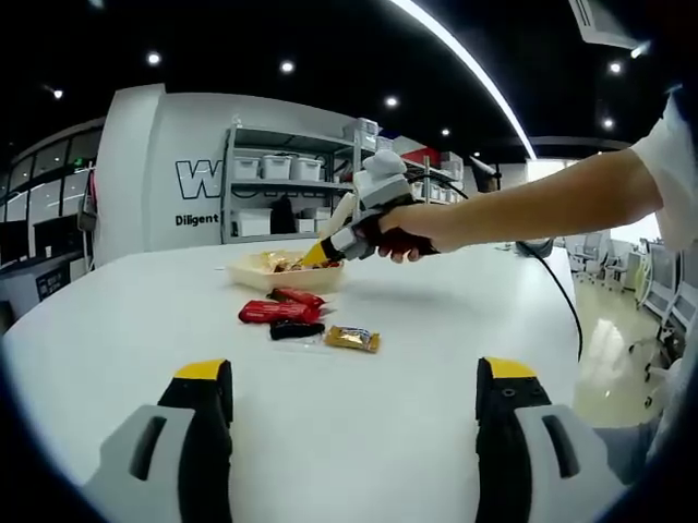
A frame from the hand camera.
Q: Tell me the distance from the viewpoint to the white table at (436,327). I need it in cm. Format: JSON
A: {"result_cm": 22.0}
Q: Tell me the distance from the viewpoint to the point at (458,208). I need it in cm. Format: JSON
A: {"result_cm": 25.4}
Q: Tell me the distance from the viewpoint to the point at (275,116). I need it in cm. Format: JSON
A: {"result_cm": 248.9}
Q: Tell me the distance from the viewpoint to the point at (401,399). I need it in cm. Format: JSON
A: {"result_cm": 12.2}
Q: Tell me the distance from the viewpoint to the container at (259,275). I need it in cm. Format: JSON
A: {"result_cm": 30.3}
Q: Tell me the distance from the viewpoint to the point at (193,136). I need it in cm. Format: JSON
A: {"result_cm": 190.2}
